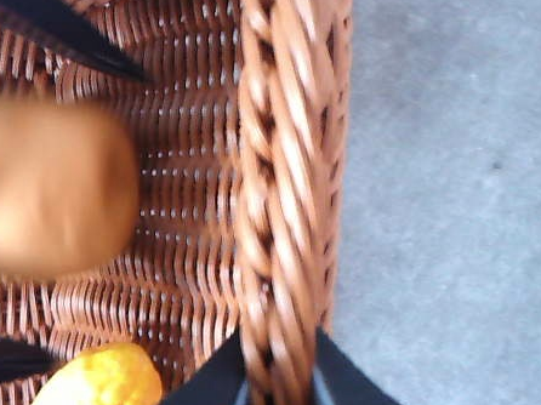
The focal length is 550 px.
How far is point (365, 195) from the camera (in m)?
0.244
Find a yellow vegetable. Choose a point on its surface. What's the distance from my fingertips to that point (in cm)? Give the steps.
Where the fingertips would meet: pixel (289, 355), depth ~ 12.3 cm
Yellow vegetable: pixel (95, 393), depth ~ 17.3 cm
Ahead = object depth - fingertip depth = 17.3 - 12.3 = 5.0 cm
Right of the fingertips ~ -6.1 cm
Down from the fingertips ~ 2.4 cm
Distance = sqrt(ahead**2 + right**2 + down**2) = sqrt(5.0**2 + (-6.1)**2 + 2.4**2) = 8.2 cm
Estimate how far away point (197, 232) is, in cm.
18.9
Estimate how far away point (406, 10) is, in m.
0.237
